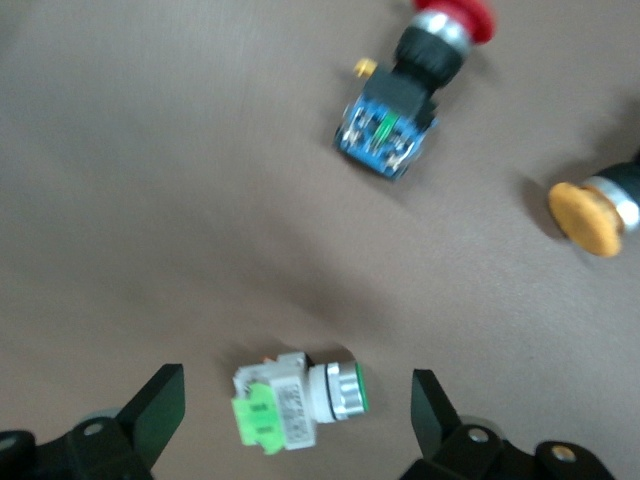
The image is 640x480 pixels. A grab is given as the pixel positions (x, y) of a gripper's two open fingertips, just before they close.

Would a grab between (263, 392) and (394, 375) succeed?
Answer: No

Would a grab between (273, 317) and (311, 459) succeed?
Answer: Yes

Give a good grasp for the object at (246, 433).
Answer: [[291, 335], [318, 437]]

